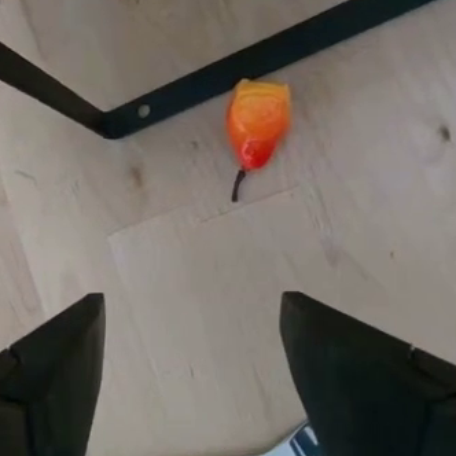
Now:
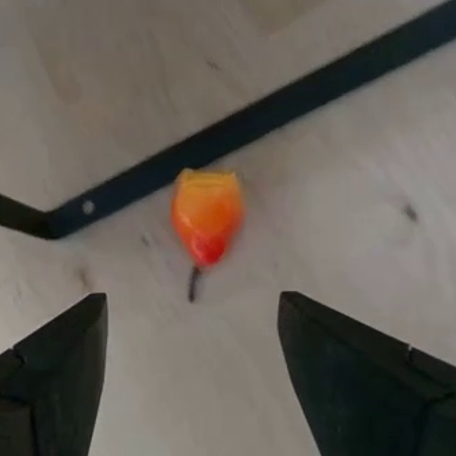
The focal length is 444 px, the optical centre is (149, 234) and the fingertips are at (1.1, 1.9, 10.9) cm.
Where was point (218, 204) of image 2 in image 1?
[270, 112]
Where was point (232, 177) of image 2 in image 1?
[285, 89]
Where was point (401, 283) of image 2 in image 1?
[426, 197]
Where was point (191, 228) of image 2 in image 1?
[243, 134]
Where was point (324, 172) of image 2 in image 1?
[370, 90]
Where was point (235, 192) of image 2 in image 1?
[286, 103]
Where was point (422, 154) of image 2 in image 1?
out of view
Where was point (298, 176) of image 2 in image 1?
[346, 91]
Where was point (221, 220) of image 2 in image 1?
[271, 128]
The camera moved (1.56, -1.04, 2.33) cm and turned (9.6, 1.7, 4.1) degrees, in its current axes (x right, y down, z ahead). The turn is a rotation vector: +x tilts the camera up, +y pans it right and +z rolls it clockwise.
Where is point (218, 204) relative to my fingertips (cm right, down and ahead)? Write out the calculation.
Same point in image 1: (270, 112)
Lens distortion: small
Without the rotation = (270, 112) rotated by (-9.6, -1.7, -4.1) degrees = (246, 182)
Disparity in x = 246 - 218 = 28 px
Pixels from centre = 246 - 149 = 97 px
Depth = (focal length * move right - pixels from centre * move ahead) / disparity = (444 * 1.56 - 97 * 2.33) / 28 = (692.64 - 226.01) / 28 = 466.63 / 28 = 16.7 cm
Right of the camera = (x - centre x) * depth / focal length = (218 - 149) * 16.7 / 444 = 2.6 cm
Down from the camera = (y - centre y) * depth / focal length = (204 - 234) * 16.7 / 444 = -1.1 cm
Offset = (right, down, depth) - fingertips = (2.6, -1.1, 16.7) - (1.1, 1.9, 10.9) = (1.5, -3.0, 5.8) cm
Is that point where the fingertips would close? no
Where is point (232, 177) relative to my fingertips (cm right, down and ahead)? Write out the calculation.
Same point in image 1: (285, 89)
Lens distortion: small
Without the rotation = (285, 89) rotated by (-9.6, -1.7, -4.1) degrees = (258, 160)
Disparity in x = 258 - 232 = 26 px
Pixels from centre = 258 - 149 = 109 px
Depth = (focal length * move right - pixels from centre * move ahead) / disparity = (444 * 1.56 - 109 * 2.33) / 26 = (692.64 - 253.97) / 26 = 438.67 / 26 = 16.9 cm
Right of the camera = (x - centre x) * depth / focal length = (232 - 149) * 16.9 / 444 = 3.2 cm
Down from the camera = (y - centre y) * depth / focal length = (177 - 234) * 16.9 / 444 = -2.2 cm
Offset = (right, down, depth) - fingertips = (3.2, -2.2, 16.9) - (1.1, 1.9, 10.9) = (2.1, -4.1, 6.0) cm
Is that point where the fingertips would close? no
